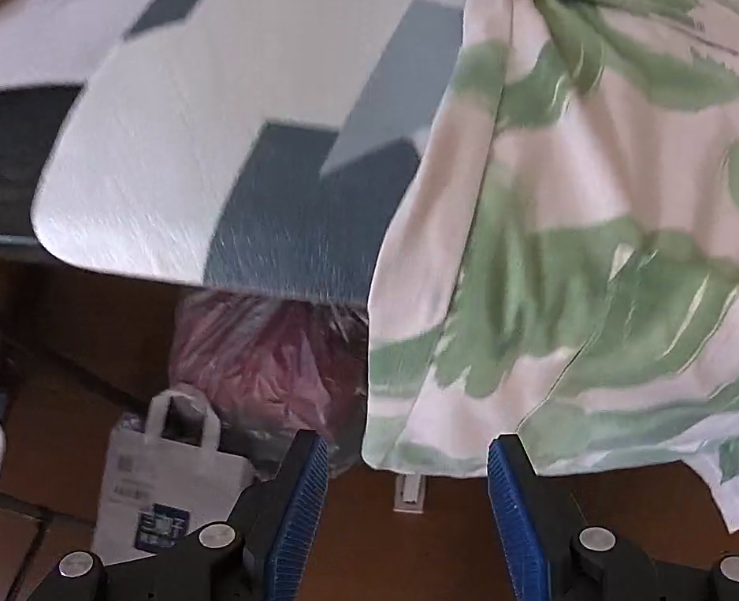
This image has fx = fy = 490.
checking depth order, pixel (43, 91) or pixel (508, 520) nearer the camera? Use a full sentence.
Measured from the camera, the closer of pixel (43, 91) and pixel (508, 520) is pixel (508, 520).
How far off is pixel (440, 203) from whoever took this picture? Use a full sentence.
From the look of it, pixel (440, 203) is 141 millimeters from the camera.
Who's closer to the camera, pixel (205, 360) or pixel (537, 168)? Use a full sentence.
Weighing pixel (205, 360) against pixel (537, 168) for camera distance, the nearer is pixel (537, 168).
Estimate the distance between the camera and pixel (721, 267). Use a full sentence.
The distance between the camera and pixel (721, 267) comes out to 134 millimeters.
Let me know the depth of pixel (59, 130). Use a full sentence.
The photo places pixel (59, 130) at a depth of 162 millimeters.
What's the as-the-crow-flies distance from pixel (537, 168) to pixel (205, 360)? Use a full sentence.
In the real scene, pixel (537, 168) and pixel (205, 360) are separated by 530 millimeters, point to point.
